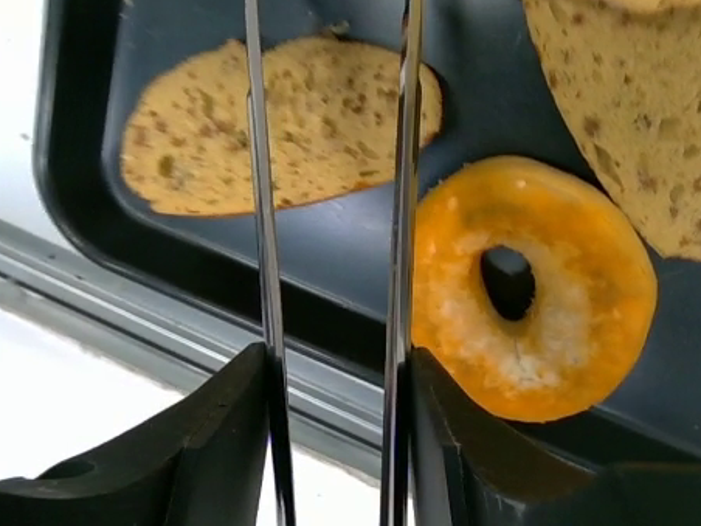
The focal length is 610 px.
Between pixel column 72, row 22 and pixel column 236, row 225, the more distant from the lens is pixel column 236, row 225.
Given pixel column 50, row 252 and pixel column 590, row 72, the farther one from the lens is pixel column 50, row 252.
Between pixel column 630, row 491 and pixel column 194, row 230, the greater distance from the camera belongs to pixel column 194, row 230.
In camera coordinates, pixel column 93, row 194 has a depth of 26.1 cm.
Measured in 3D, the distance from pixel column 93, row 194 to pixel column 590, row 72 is 19.9 cm.
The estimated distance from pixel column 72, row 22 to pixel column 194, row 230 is 9.0 cm.
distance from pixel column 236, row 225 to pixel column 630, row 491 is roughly 23.5 cm
